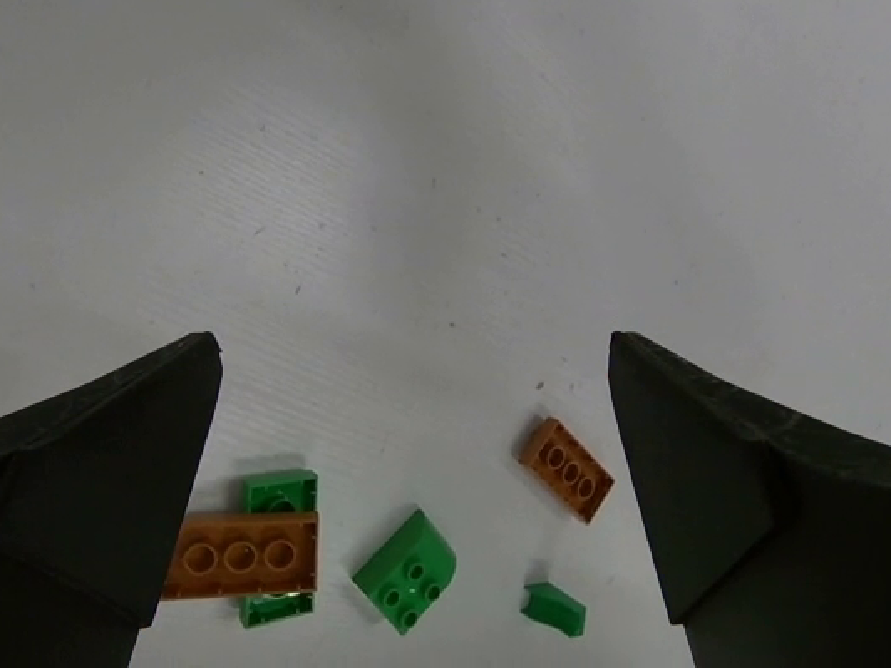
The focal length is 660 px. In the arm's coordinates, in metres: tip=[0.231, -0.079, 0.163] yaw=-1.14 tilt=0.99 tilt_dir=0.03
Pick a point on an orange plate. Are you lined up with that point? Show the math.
Orange plate: pixel (226, 554)
Where the gripper would land if lowered straight down: (235, 311)
Error right in the image ≈ -0.008 m
Error up in the image ≈ -0.100 m
Image right, in the arm's axes = (cos(yaw), sin(yaw)) = (cos(-1.14), sin(-1.14)) = (0.418, -0.909)
Image up, in the arm's axes = (-sin(yaw), cos(yaw)) = (0.909, 0.418)
Move = error right × image right + error up × image up = -0.008 × (0.418, -0.909) + (-0.100) × (0.909, 0.418) = (-0.094, -0.035) m
New position = tip + move = (0.231, -0.079) + (-0.094, -0.035) = (0.137, -0.114) m
Length of the move = √((-0.094)² + (-0.035)²) = 0.100 m
Lined up (within 0.02 m)? 0.100 ≥ 0.02, so no
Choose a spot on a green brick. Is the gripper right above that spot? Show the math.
Green brick: pixel (406, 576)
Where the gripper would land if lowered straight down: (235, 311)
Error right in the image ≈ 0.076 m
Error up in the image ≈ -0.130 m
Image right, in the arm's axes = (cos(yaw), sin(yaw)) = (cos(-1.14), sin(-1.14)) = (0.418, -0.909)
Image up, in the arm's axes = (-sin(yaw), cos(yaw)) = (0.909, 0.418)
Move = error right × image right + error up × image up = 0.076 × (0.418, -0.909) + (-0.130) × (0.909, 0.418) = (-0.086, -0.123) m
New position = tip + move = (0.231, -0.079) + (-0.086, -0.123) = (0.145, -0.202) m
Length of the move = √((-0.086)² + (-0.123)²) = 0.150 m
Lined up (within 0.02 m)? 0.150 ≥ 0.02, so no
